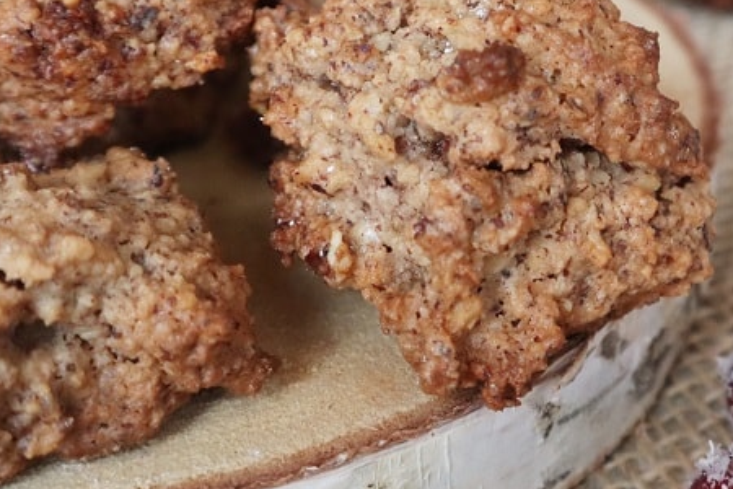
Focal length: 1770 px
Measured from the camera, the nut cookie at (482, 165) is 16 centimetres away.
